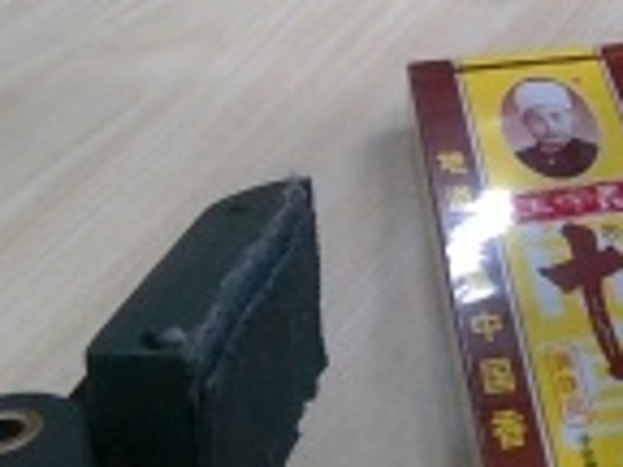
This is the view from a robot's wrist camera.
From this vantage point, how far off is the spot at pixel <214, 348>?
7.5 centimeters
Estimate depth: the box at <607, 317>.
17.2 centimeters
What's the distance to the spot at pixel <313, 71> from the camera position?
26.2 centimeters
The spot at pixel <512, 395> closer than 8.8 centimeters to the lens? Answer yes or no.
no
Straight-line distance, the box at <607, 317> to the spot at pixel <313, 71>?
12.1 centimeters
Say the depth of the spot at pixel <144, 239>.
22.9 centimeters
